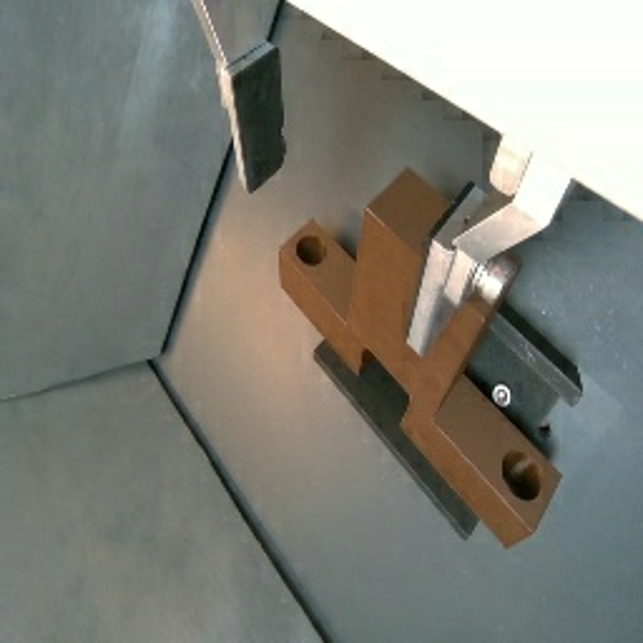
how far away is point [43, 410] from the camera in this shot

0.381 meters

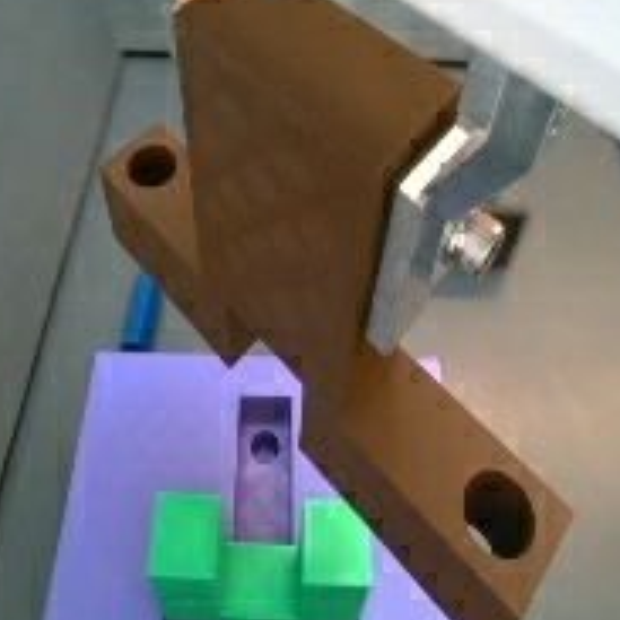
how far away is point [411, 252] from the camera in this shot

0.119 meters

